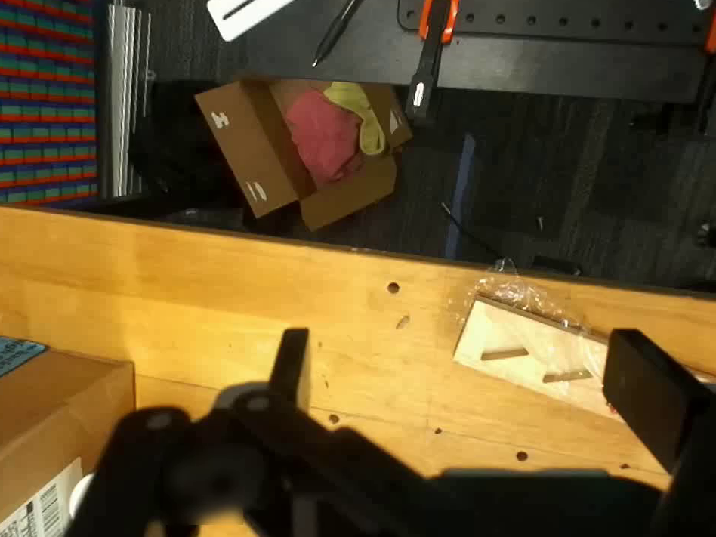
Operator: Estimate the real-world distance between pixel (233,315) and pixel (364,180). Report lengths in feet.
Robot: I get 2.6 feet.
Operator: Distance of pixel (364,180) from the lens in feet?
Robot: I'd say 4.0 feet.
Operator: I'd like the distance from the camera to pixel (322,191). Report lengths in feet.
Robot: Estimated at 4.2 feet.
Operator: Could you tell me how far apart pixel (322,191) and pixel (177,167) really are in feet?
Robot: My estimate is 1.2 feet.
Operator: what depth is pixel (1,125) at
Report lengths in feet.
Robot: Roughly 3.7 feet from the viewpoint.
